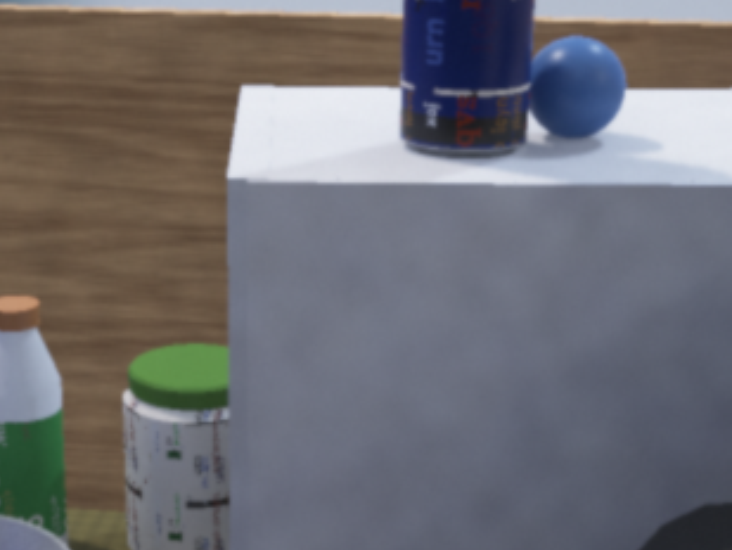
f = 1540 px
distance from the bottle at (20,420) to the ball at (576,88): 43.2 centimetres.
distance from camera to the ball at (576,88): 64.4 centimetres.
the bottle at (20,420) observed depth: 91.4 centimetres.
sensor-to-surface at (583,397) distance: 61.9 centimetres.
